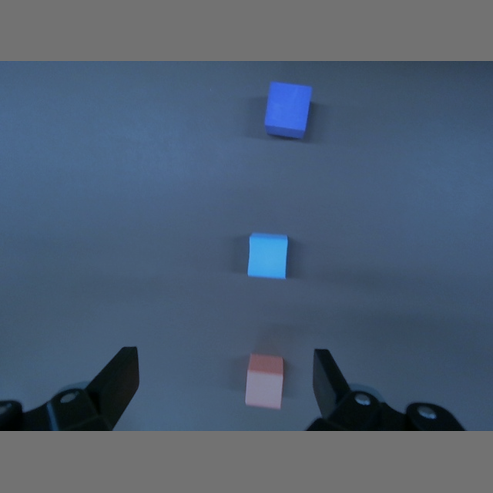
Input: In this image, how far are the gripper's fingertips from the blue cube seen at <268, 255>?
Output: 305 mm
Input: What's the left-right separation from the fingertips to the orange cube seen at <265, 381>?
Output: 42 mm to the right
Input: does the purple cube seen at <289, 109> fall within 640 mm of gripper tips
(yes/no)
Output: yes
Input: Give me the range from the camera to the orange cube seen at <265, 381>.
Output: 503 mm
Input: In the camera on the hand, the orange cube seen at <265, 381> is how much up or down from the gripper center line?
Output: 206 mm down
